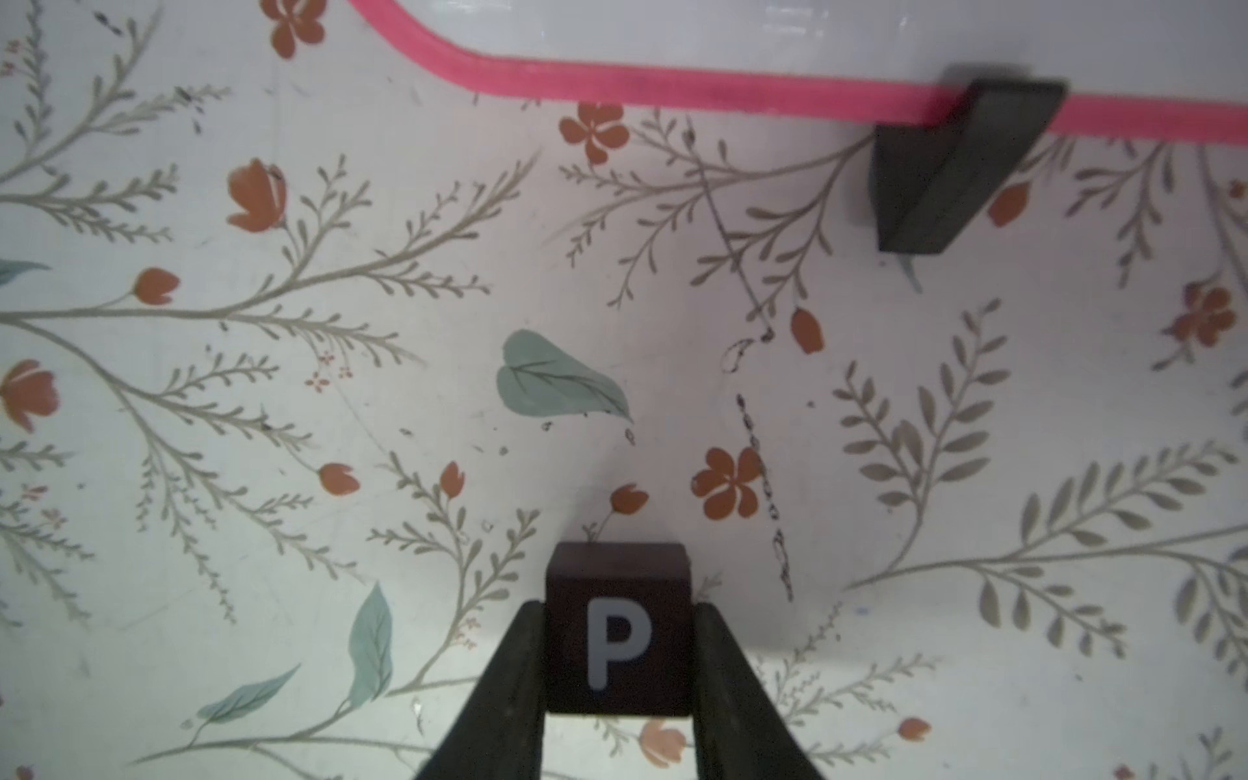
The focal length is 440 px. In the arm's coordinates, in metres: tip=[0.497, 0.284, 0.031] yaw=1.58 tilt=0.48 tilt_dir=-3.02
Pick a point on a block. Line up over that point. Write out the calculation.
Block: pixel (617, 589)
Where the gripper would land: (621, 633)
Offset right in the image ≈ 0.000 m
Offset up in the image ≈ 0.012 m
Image right, in the arm's axes = (cos(yaw), sin(yaw)) = (cos(1.58), sin(1.58)) = (-0.009, 1.000)
Image up, in the arm's axes = (-sin(yaw), cos(yaw)) = (-1.000, -0.009)
Move = offset right · image right + offset up · image up = 0.000 · (-0.009, 1.000) + 0.012 · (-1.000, -0.009) = (-0.012, 0.000) m
Target = tip + move = (0.497, 0.284) + (-0.012, 0.000) = (0.485, 0.284) m
Length of the move = √((-0.012)² + 0.000²) = 0.012 m
Lined up to begin with (within 0.02 m)? 0.012 < 0.02, so yes
